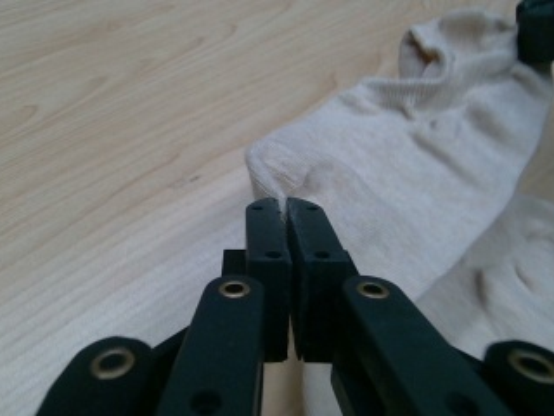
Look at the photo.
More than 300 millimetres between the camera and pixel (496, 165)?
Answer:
no
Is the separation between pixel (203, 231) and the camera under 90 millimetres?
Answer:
no
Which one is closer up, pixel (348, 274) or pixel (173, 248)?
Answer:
It looks like pixel (348, 274) is nearer.
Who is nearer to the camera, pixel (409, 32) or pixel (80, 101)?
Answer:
Pretty sure it's pixel (409, 32).
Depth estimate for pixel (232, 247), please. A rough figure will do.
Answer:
187 millimetres, roughly.
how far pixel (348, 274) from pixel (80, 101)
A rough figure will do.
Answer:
approx 231 millimetres
